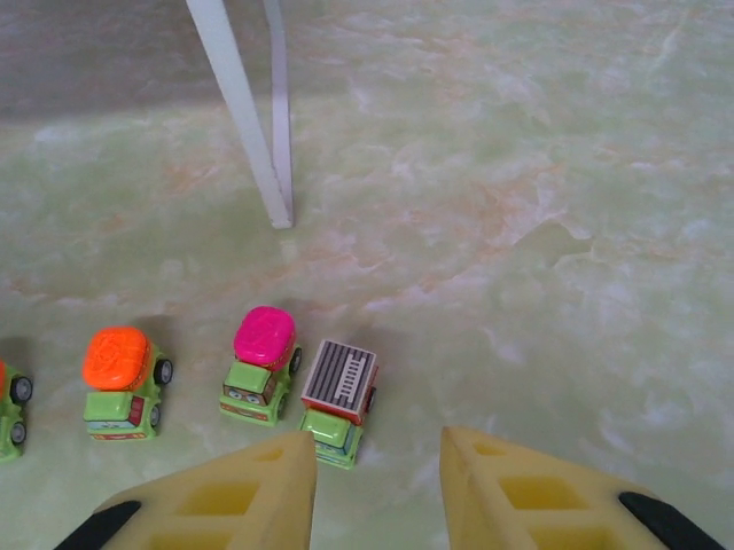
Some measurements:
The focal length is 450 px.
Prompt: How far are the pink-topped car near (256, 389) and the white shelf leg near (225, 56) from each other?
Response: approx 13.9 cm

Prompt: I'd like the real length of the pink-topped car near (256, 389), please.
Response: It's 5.4 cm long.

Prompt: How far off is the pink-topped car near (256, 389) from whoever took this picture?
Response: 20.0 cm, roughly.

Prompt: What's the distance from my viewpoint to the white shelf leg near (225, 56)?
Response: About 17.0 cm.

